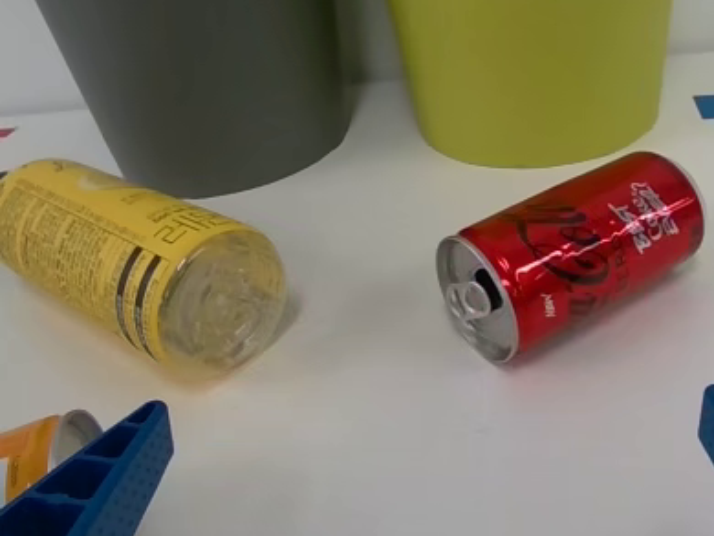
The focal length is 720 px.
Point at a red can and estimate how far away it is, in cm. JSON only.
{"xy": [517, 280], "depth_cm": 25.4}
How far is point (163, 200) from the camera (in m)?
0.295
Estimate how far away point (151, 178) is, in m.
0.445
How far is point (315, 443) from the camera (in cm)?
25.9
